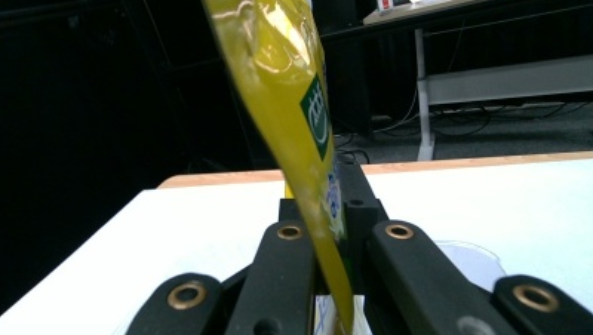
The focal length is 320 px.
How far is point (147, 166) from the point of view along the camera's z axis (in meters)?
1.370

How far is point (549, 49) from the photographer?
4.960 feet

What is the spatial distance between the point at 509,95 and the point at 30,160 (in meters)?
1.886

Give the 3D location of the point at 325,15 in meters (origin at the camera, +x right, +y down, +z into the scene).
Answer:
(0.131, -0.686, 1.451)

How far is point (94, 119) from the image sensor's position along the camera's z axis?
3.817 feet

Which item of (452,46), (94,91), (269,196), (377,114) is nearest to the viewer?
(269,196)

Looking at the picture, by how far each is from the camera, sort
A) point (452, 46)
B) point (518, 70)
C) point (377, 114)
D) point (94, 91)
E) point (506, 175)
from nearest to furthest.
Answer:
point (506, 175) → point (94, 91) → point (518, 70) → point (452, 46) → point (377, 114)

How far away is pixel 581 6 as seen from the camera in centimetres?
133.0

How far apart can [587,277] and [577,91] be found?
155.2cm

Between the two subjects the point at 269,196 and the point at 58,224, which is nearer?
the point at 269,196

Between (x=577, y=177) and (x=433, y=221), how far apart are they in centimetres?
16.2

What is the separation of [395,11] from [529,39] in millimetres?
926

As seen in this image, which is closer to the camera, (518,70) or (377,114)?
(518,70)

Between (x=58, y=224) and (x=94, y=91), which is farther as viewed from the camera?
(x=94, y=91)

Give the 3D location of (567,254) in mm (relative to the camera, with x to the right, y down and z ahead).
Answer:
(229, 73, 269)

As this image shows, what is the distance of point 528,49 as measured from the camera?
5.078 ft

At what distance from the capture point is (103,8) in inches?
46.37

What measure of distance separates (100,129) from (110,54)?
0.302 metres

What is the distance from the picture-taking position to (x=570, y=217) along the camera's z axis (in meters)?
0.300

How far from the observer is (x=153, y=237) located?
1.488ft

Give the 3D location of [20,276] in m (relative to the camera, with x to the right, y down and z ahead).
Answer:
(-0.797, 0.315, 0.924)

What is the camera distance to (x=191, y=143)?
1.542 meters

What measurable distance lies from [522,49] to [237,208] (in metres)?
1.743
